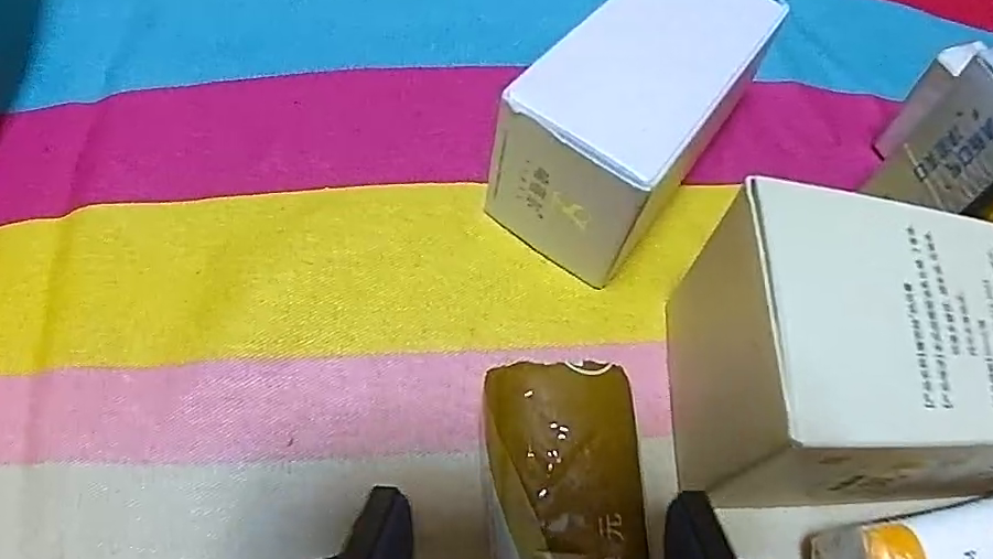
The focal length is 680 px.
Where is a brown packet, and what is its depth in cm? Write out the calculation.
Position in the image: (564, 492)
Endpoints: (486, 494), (642, 482)
Size in the image = sqrt((642 - 486)^2 + (494 - 482)^2) = 156 px
Physical size ≈ 2.7 cm
Depth = focal length * physical size / size in the image = 680 * 2.7 / 156 = 11.8 cm
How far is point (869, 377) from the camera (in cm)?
10.0
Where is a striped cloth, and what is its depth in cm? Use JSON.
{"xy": [217, 29], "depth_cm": 17.9}
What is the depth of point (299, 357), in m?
0.14
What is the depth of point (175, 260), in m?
0.15
